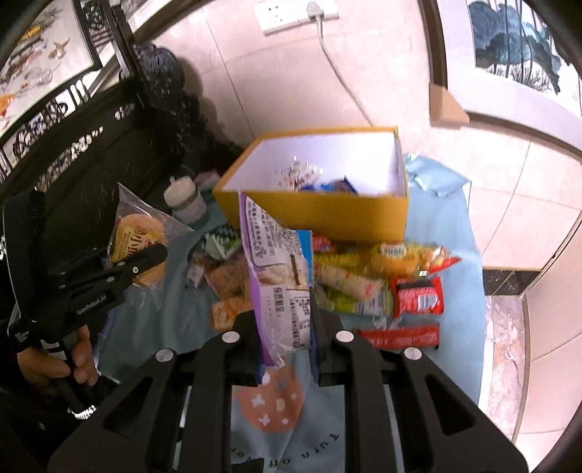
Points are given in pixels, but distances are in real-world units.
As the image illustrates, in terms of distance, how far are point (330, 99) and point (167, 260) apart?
0.541 m

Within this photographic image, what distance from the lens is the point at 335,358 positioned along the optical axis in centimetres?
7.0

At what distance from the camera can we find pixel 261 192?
0.338 m

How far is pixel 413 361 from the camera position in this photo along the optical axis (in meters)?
0.058

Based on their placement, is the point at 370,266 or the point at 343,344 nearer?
the point at 343,344

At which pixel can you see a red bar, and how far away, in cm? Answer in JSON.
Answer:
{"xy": [403, 337], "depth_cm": 24.2}

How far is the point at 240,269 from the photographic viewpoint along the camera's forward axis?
1.231ft

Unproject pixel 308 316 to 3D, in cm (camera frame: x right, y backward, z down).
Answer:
(0.9, -9.4, 3.4)

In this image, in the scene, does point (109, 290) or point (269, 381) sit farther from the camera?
point (269, 381)

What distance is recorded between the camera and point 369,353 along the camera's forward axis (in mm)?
66

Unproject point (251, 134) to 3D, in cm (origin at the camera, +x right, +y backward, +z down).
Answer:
(-10.7, -58.7, -29.6)

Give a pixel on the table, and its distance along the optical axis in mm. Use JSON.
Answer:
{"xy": [458, 276], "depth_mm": 274}

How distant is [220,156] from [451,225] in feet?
1.909

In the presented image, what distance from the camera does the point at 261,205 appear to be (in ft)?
1.186

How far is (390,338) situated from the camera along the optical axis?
249mm

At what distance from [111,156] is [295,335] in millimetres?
572

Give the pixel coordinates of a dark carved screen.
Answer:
(91, 152)

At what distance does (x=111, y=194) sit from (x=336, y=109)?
57.5 centimetres

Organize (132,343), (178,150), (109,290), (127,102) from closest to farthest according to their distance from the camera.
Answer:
1. (109,290)
2. (132,343)
3. (127,102)
4. (178,150)

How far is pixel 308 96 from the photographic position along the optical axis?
1.481ft
